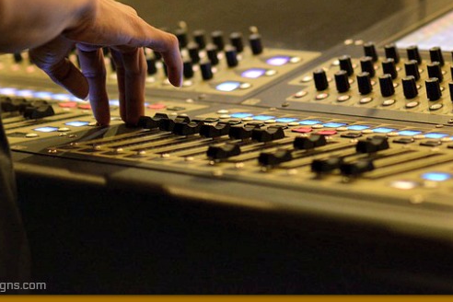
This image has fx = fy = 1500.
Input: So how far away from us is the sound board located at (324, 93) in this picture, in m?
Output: 1.30 m.
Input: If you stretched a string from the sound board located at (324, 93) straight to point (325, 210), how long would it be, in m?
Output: About 0.30 m apart.
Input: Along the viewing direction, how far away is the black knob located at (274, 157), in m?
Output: It's 1.09 m away.
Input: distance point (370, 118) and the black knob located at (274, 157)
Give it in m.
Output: Approximately 0.16 m.
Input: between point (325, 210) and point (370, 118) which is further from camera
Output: It's point (370, 118).
